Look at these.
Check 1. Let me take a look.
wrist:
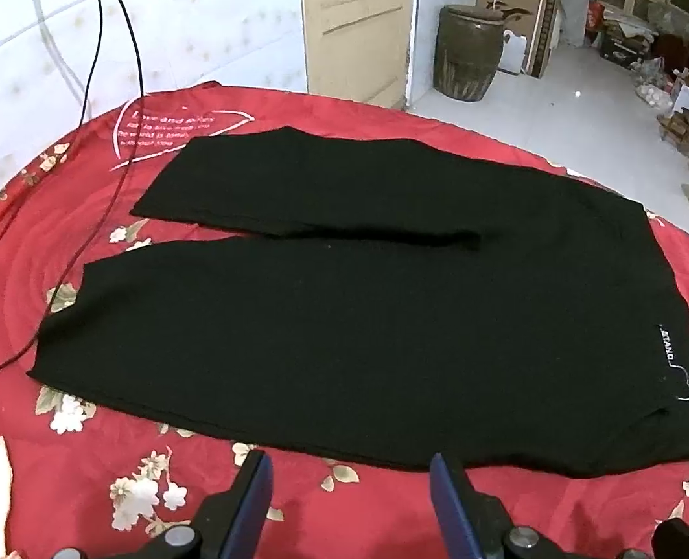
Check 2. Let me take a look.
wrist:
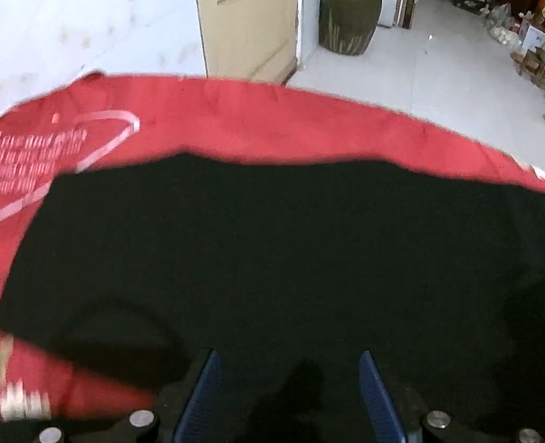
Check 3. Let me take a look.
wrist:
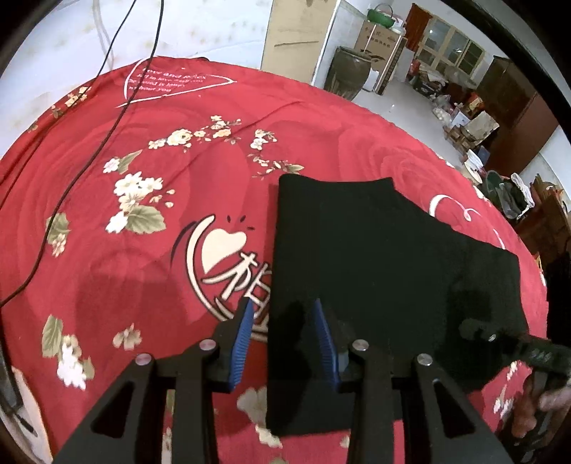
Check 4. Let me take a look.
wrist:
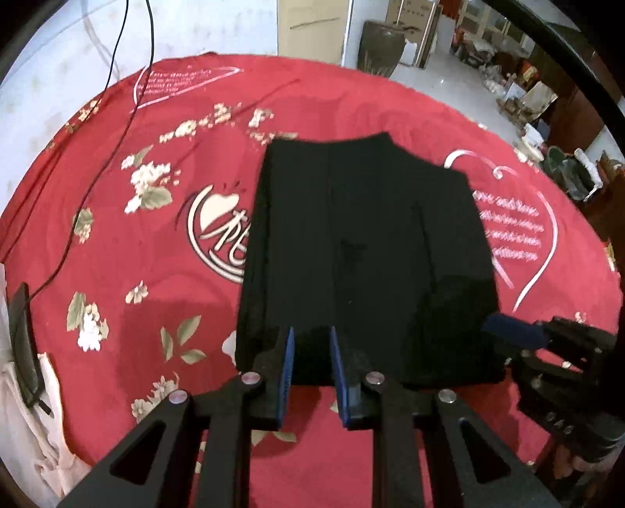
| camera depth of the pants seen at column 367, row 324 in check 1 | 12 inches |
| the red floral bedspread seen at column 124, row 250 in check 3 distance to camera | 6 inches |
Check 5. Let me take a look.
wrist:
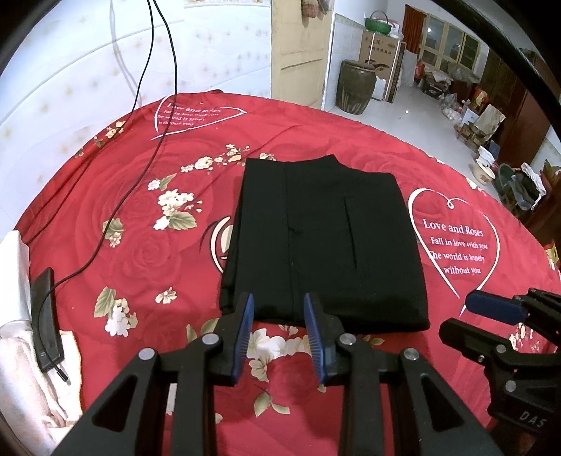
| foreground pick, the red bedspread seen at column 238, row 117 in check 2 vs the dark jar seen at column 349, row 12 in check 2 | The red bedspread |
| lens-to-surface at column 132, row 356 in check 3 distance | 4 inches |
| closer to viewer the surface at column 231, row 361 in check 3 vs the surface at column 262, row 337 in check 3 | The surface at column 231, row 361 in check 3 |
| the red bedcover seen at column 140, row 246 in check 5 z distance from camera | 9 inches |
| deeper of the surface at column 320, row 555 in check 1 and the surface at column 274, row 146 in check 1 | The surface at column 274, row 146 in check 1 |
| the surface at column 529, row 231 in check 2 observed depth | 8 inches |
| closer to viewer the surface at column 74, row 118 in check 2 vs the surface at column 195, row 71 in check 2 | The surface at column 74, row 118 in check 2 |
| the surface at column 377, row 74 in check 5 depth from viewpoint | 69 inches |
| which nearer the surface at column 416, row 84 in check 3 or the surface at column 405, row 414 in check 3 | The surface at column 405, row 414 in check 3 |
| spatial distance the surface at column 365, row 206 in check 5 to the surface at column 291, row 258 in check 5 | 5 inches |
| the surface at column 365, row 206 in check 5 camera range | 10 inches |
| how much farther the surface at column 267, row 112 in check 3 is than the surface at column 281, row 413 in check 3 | 6 inches |
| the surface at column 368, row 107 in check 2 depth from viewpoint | 13 inches |
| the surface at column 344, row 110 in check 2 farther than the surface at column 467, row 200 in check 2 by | 4 inches |
